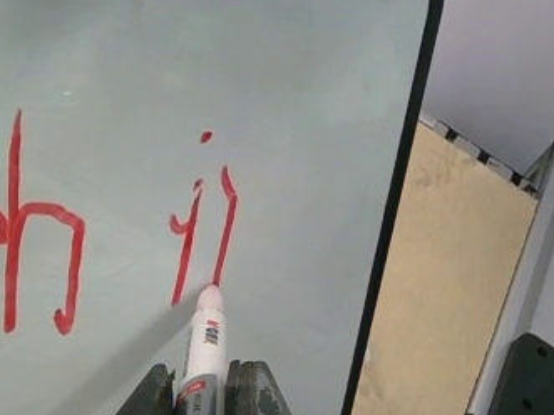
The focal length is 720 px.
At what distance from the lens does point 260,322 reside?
23.9cm

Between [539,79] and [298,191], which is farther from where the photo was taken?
[539,79]

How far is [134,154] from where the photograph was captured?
0.180 meters

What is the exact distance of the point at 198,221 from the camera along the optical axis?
203 millimetres

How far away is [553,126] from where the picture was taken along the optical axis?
554 millimetres

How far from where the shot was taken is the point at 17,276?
174mm

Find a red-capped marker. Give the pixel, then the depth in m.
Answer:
(206, 402), 0.116 m

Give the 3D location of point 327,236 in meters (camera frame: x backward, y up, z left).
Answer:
(-0.241, -0.010, -0.016)

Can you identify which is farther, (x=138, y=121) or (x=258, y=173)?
(x=258, y=173)

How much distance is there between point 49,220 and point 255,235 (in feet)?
0.222

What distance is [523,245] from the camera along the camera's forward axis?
0.487 m

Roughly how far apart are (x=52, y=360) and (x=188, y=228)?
52 mm

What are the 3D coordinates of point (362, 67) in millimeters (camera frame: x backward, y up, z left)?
(-215, 41, -25)

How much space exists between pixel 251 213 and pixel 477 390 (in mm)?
234

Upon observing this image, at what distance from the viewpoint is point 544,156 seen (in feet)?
1.873

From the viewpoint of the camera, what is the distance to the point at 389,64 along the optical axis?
221 mm

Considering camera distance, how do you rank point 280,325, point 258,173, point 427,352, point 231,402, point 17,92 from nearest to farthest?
point 231,402, point 17,92, point 258,173, point 280,325, point 427,352

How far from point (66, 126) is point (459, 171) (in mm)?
389
